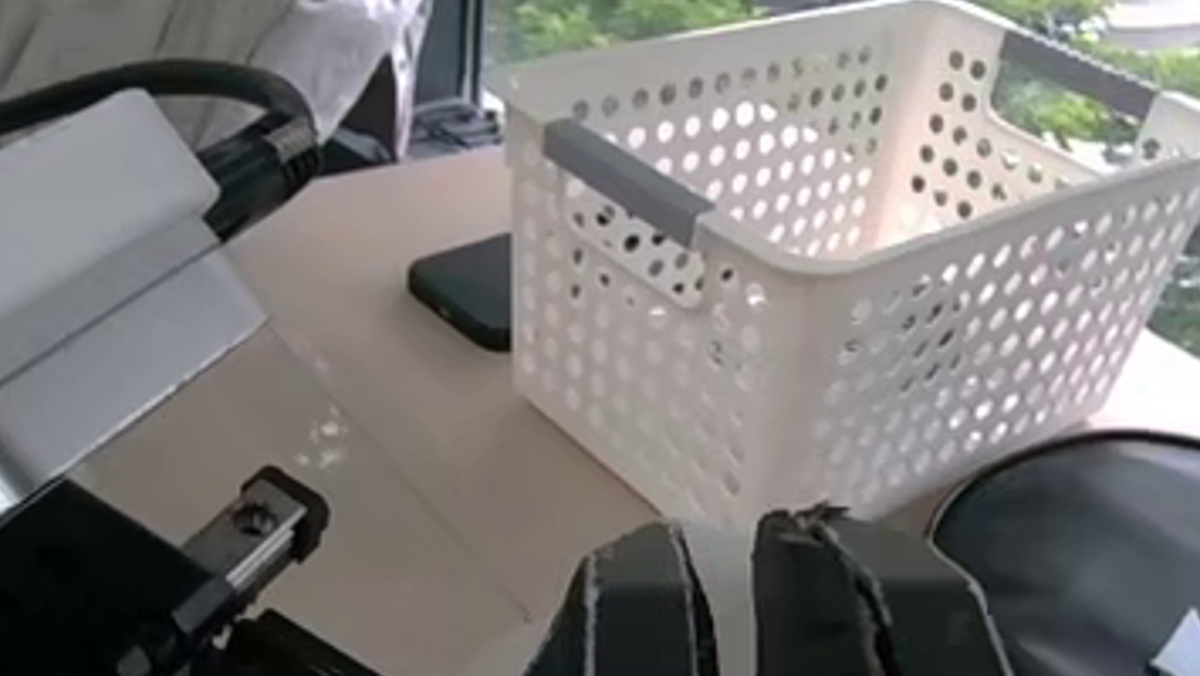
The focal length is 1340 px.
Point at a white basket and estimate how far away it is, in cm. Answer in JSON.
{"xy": [806, 278], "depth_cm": 36.7}
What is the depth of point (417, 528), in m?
0.45
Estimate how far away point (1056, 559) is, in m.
0.40
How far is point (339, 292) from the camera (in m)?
0.56
